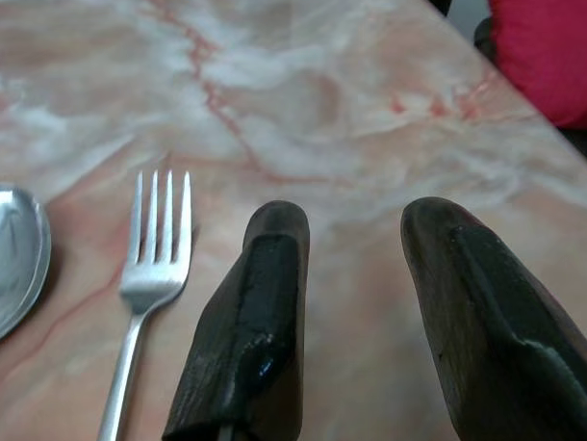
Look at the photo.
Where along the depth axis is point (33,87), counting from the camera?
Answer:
22.0 cm
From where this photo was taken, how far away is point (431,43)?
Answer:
26.3 cm
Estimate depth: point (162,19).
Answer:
27.7 cm
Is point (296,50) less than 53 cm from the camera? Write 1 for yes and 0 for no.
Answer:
1
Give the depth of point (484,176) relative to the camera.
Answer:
18.2 cm
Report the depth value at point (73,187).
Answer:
16.9 cm
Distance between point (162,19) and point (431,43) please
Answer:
19.1 cm
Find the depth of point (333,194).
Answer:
17.1 cm
